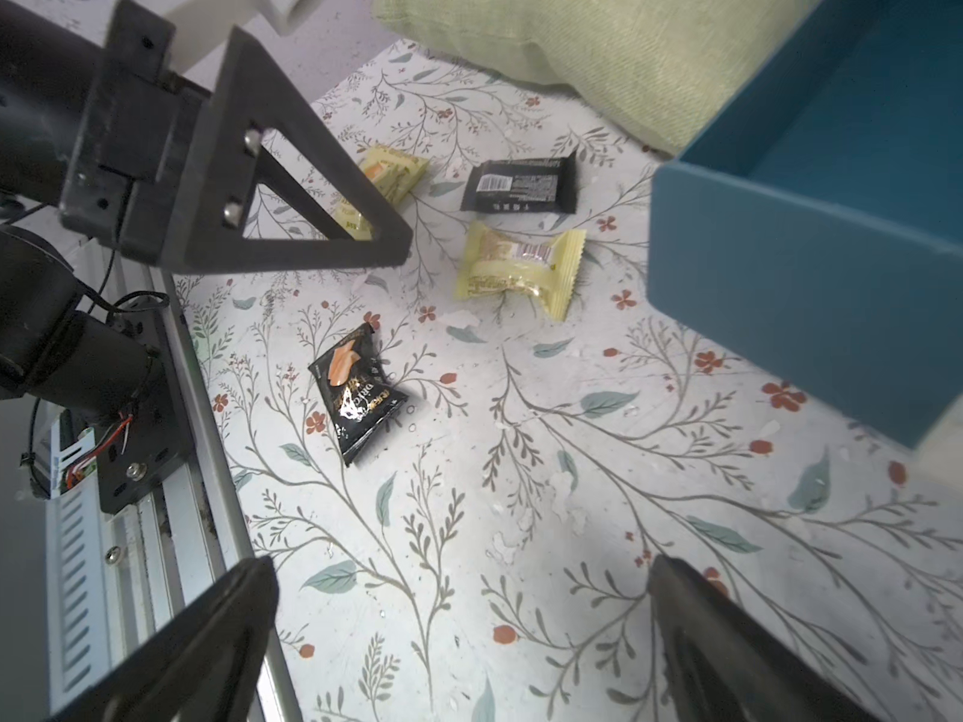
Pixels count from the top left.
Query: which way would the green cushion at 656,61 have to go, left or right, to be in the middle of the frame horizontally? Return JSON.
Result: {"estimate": "left"}
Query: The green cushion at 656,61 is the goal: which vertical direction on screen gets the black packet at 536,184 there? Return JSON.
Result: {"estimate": "up"}
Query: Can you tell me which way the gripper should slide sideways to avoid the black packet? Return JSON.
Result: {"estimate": "left"}
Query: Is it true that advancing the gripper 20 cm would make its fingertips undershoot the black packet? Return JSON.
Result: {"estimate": true}
